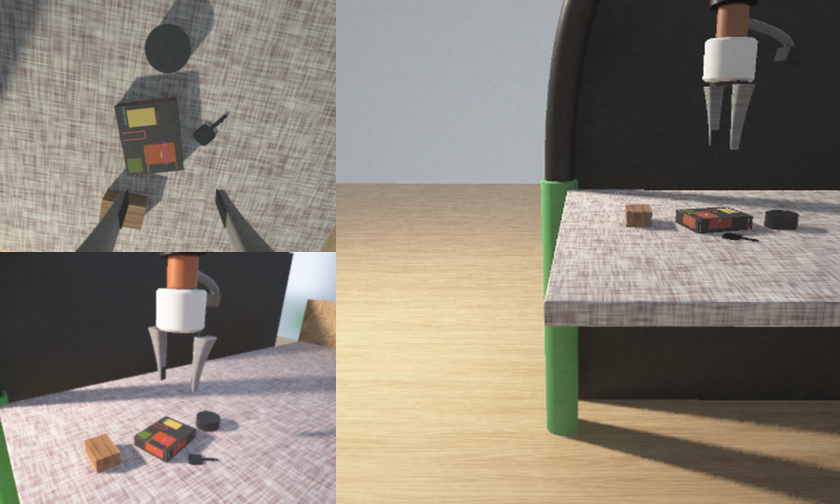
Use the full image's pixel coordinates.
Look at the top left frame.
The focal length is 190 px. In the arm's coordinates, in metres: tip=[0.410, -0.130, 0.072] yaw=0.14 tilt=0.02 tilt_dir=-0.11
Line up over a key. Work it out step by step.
Key: pixel (207, 132)
Going straight down, the gripper lands at: (169, 142)
Error right in the image ≈ 0.055 m
Error up in the image ≈ 0.006 m
Image right, in the arm's axes = (cos(yaw), sin(yaw)) = (cos(0.14), sin(0.14)) = (0.990, 0.140)
Image up, in the arm's axes = (-sin(yaw), cos(yaw)) = (-0.140, 0.990)
Move = error right · image right + error up · image up = 0.055 · (0.990, 0.140) + 0.006 · (-0.140, 0.990) = (0.054, 0.014) m
New position = tip + move = (0.410, -0.130) + (0.054, 0.014) = (0.464, -0.116) m
Distance to move = √(0.054² + 0.014²) = 0.056 m
Lined up already (within 0.02 m)? 0.056 ≥ 0.02, so no
